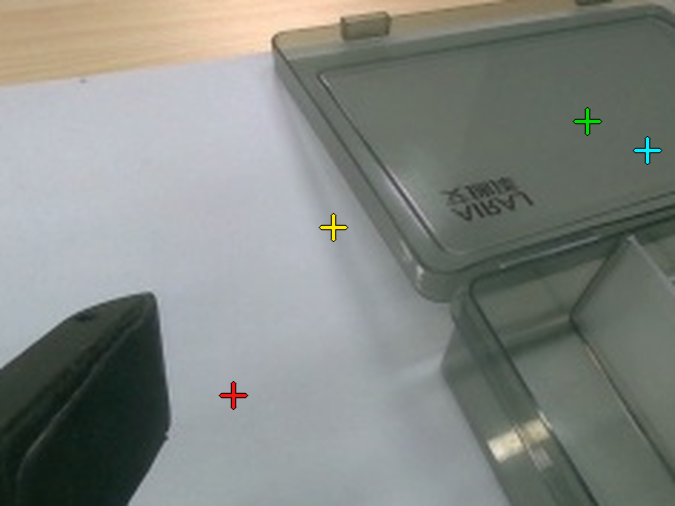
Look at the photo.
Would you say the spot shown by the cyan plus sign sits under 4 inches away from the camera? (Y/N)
N

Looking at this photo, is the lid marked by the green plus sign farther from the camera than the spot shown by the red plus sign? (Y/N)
Y

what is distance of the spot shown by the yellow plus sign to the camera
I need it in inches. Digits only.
7.9

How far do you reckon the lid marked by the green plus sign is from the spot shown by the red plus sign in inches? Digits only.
6.7

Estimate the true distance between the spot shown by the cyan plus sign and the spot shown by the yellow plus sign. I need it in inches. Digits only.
5.1

